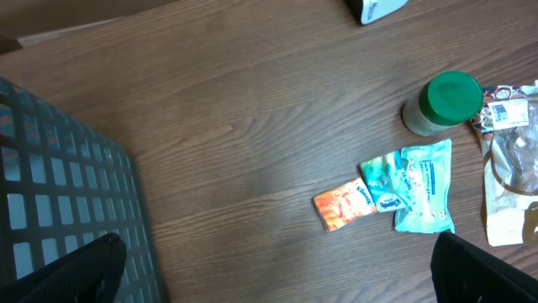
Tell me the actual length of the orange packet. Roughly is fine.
Roughly 7 cm.
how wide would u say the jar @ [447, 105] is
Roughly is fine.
My estimate is 6 cm.
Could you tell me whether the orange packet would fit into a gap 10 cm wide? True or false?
true
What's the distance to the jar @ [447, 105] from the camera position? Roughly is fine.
The jar @ [447, 105] sits about 33 cm away.
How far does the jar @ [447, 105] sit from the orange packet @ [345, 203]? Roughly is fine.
Around 18 cm, point to point.
